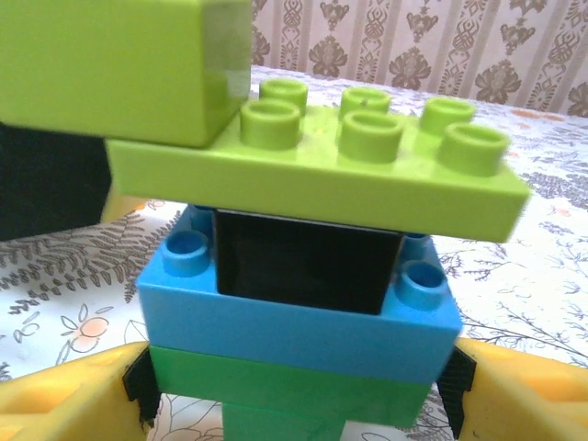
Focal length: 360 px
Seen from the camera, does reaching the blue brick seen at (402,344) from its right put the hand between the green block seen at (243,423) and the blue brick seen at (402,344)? no
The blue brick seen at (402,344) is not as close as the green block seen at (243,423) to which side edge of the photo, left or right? left
